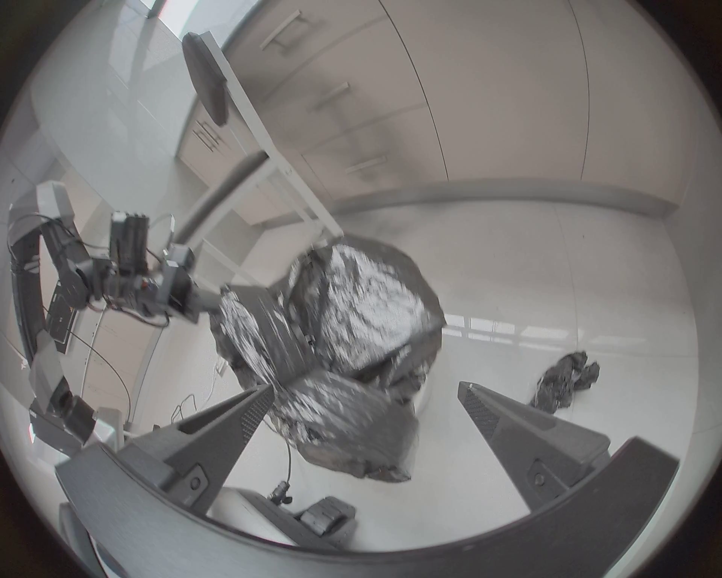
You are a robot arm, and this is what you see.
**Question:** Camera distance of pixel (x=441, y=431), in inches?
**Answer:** about 12.2 inches

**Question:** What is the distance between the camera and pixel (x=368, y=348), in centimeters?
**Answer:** about 15.6 centimeters

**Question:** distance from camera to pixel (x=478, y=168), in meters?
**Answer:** about 0.418 meters

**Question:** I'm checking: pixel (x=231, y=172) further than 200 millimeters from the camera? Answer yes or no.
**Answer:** yes

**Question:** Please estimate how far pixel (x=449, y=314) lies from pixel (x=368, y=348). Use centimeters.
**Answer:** about 33.6 centimeters

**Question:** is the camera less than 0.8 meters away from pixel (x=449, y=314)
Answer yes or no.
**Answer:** yes

